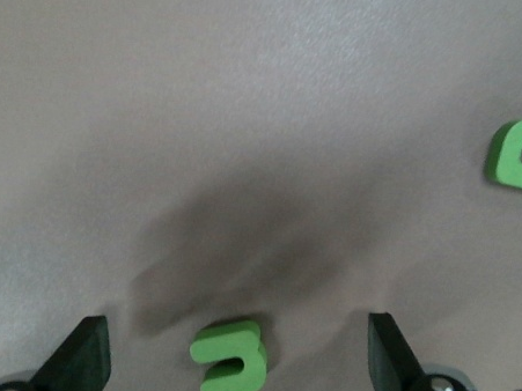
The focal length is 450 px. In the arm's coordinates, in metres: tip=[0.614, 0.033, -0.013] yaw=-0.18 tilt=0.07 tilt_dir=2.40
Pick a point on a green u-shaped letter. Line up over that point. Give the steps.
Green u-shaped letter: pixel (229, 359)
Going straight down, the gripper lands at: (239, 322)
Gap right in the picture ≈ -0.003 m
Gap up in the picture ≈ -0.012 m
Picture right, in the arm's axes = (cos(yaw), sin(yaw)) = (cos(-0.18), sin(-0.18)) = (0.984, -0.179)
Picture up, in the arm's axes = (-sin(yaw), cos(yaw)) = (0.179, 0.984)
Move = gap right × picture right + gap up × picture up = -0.003 × (0.984, -0.179) + (-0.012) × (0.179, 0.984) = (-0.005, -0.011) m
Target = tip + move = (0.614, 0.033) + (-0.005, -0.011) = (0.609, 0.022) m
Distance to move = √((-0.005)² + (-0.011)²) = 0.012 m
Lined up before the move (within 0.02 m)? 0.012 < 0.02, so yes
